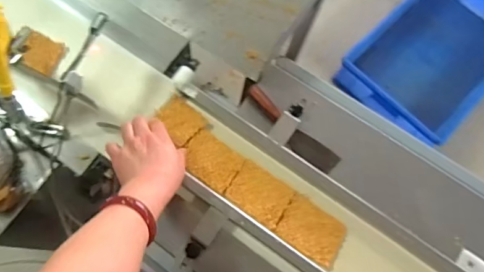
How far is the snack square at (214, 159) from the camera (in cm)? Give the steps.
Endpoints: (188, 142), (236, 176)
Real span ≈ 9.0 cm
Span in pixels = √((236 − 188)² + (176 − 142)²) = 59 px
Focal length ≈ 440 px
Distance from the camera = focal length × real span ÷ span in pixels = 440 × 9.0 ÷ 59 = 67.1 cm
